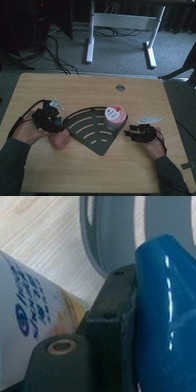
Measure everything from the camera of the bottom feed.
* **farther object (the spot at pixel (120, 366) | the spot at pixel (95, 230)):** The spot at pixel (95, 230)
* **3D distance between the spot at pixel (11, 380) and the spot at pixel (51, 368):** 33 mm
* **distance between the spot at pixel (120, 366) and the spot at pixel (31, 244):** 182 mm
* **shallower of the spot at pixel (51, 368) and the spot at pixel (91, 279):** The spot at pixel (51, 368)
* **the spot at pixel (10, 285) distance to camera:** 108 mm
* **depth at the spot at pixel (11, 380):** 99 mm
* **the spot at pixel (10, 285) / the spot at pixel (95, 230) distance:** 131 mm
